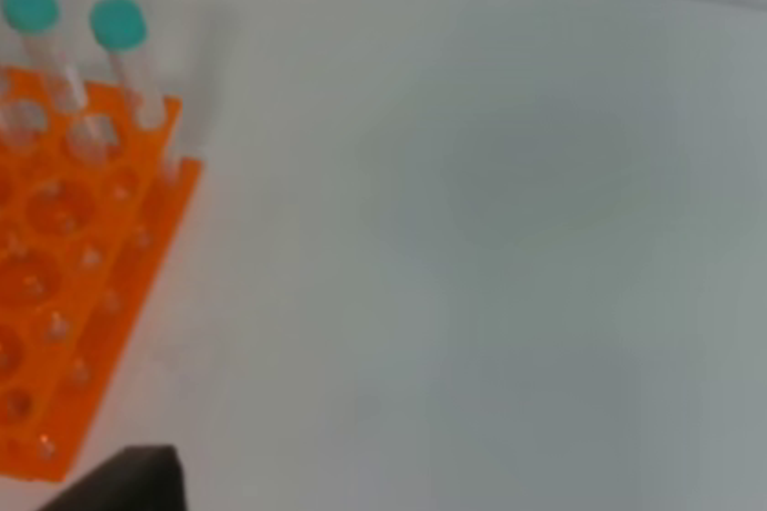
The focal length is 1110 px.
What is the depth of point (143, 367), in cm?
49.5
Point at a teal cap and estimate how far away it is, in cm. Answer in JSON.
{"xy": [117, 19], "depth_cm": 45.7}
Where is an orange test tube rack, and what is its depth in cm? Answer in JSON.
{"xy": [61, 238], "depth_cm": 46.9}
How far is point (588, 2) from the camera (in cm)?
64.8
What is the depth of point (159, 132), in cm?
50.6
